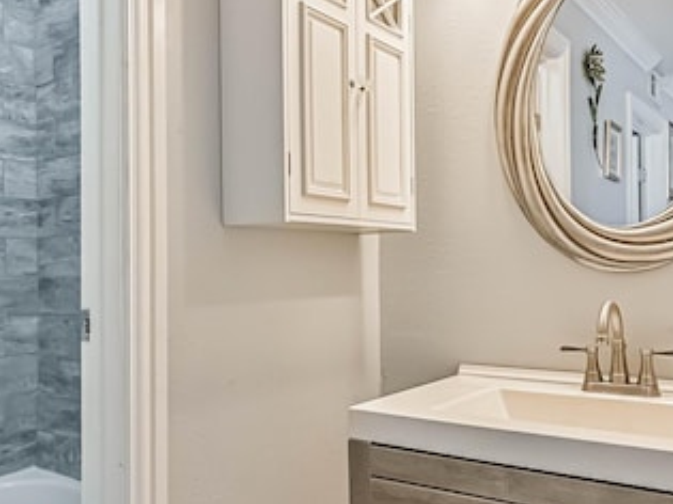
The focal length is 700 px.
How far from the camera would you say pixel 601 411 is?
1.46m

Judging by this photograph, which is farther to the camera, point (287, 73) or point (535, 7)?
point (535, 7)

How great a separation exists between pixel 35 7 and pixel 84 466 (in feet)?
7.26

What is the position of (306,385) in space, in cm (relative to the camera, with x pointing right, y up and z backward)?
(-7, -32, -167)

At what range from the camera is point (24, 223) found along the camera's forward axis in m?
2.81

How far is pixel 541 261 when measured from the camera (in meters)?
1.71

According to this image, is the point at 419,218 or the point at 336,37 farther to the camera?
the point at 419,218

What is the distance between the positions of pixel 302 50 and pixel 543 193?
27.1 inches

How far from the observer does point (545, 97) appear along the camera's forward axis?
1.72 metres

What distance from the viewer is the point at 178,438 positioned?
4.38 ft

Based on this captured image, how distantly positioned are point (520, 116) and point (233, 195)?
29.8 inches

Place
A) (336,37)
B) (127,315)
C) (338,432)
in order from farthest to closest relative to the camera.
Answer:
(338,432), (336,37), (127,315)

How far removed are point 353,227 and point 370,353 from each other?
49 cm

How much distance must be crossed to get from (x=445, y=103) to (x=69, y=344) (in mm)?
1743

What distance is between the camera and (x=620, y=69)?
5.38ft

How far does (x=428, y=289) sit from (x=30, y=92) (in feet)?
6.28

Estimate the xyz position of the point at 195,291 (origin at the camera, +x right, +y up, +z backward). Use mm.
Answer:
(-276, -78, -1370)

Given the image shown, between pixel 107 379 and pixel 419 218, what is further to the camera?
pixel 419 218

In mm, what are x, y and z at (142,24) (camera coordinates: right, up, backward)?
(-353, 411, -1277)

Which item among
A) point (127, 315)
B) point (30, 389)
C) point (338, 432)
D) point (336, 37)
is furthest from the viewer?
point (30, 389)

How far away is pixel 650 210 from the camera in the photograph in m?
1.57

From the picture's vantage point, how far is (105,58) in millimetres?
1265

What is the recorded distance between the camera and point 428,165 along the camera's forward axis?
6.20ft
